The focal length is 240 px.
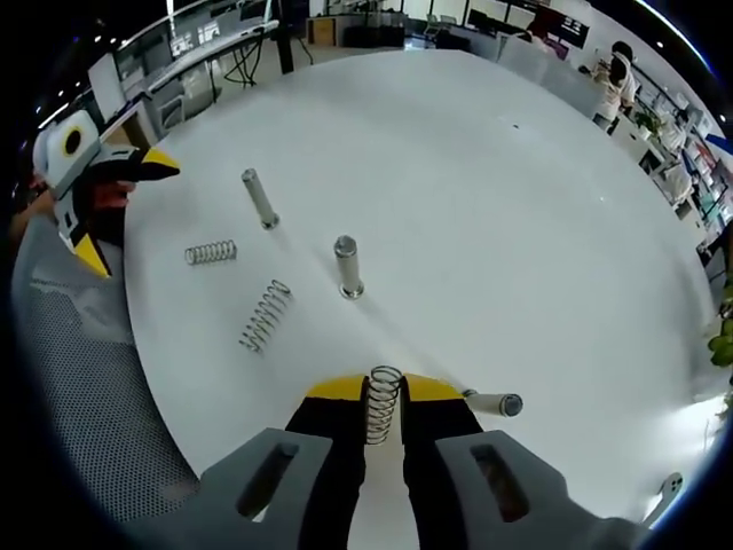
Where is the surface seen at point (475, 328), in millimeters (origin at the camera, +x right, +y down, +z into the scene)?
(72, 41, 162)

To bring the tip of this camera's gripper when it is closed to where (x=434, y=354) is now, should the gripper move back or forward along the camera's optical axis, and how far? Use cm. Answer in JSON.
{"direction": "forward", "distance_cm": 2.8}

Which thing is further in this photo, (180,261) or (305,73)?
(305,73)

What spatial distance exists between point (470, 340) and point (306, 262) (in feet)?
0.442

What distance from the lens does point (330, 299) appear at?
170 mm

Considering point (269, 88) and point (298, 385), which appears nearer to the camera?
point (298, 385)

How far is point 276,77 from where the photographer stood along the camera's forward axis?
16.25 inches

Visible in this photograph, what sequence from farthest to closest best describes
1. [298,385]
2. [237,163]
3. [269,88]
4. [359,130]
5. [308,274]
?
[269,88] → [359,130] → [237,163] → [308,274] → [298,385]

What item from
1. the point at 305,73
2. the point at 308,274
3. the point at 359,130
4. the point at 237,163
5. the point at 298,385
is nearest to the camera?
the point at 298,385

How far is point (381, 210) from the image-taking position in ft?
0.683

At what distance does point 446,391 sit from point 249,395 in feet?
0.429

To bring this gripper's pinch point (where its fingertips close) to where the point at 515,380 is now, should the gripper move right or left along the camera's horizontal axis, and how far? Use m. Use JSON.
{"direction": "right", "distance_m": 0.098}

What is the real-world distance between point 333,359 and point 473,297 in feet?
0.362

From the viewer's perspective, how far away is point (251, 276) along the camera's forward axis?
0.176 m

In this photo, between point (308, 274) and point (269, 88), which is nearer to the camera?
point (308, 274)

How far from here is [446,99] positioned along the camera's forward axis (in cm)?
34.1

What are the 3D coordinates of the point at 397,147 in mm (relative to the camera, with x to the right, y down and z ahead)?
(25, -143, 255)

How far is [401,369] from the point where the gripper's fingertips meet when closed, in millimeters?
26

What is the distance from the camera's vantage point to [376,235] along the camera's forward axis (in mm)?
195

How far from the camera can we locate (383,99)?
1.058ft

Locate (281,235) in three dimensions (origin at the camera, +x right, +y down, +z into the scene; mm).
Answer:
(-80, -30, 194)

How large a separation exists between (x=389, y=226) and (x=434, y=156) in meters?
0.118

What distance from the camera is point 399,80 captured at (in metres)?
0.376

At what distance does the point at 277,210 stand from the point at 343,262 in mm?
119

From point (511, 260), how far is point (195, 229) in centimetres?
30.6

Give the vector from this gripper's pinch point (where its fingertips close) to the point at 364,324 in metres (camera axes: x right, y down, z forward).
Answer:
(-0.012, -0.025, 0.037)

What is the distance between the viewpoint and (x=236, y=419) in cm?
12.5
